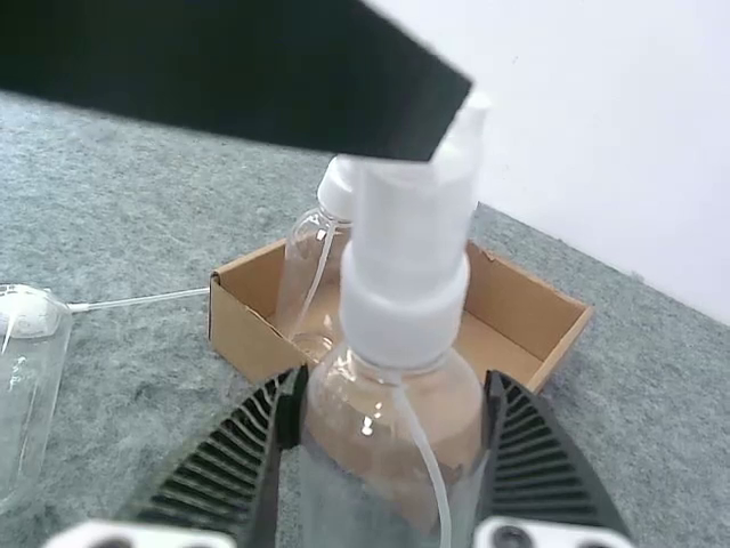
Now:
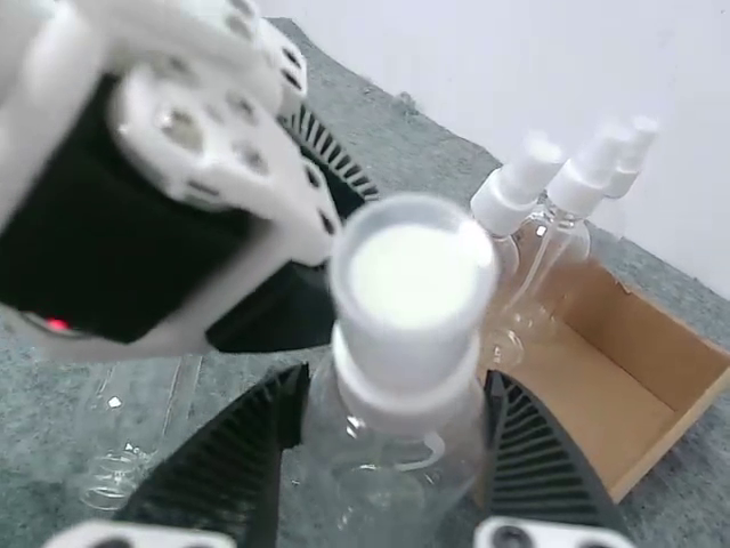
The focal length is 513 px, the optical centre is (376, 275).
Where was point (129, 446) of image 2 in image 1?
out of view
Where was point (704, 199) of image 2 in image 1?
[556, 165]
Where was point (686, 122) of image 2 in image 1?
[531, 95]
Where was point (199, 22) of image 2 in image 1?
out of view
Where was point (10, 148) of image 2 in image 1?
out of view
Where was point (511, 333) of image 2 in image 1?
hidden
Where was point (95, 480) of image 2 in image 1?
out of view
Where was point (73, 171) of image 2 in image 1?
out of view
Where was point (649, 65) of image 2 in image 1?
[492, 44]
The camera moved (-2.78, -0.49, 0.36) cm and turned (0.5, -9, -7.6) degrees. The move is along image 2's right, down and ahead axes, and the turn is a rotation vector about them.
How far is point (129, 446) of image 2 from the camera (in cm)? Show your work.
In image 1: out of view, so can't triangulate
Depth by eye ≈ 22.3 cm
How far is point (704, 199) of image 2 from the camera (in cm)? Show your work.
In image 1: (556, 165)
Lens distortion: small
With the camera's turn undone = (556, 165) rotated by (-0.5, 9, 7.6) degrees = (666, 194)
Disparity in x = 666 - 704 = -38 px
Pixels from centre = 666 - 376 = 290 px
Depth = (focal length × move right - pixels from centre × move ahead) / disparity = (513 × (-2.78) - 290 × 0.36) / (-38) = (-1426.14 - 104.4) / (-38) = -1530.54 / (-38) = 40.3 cm
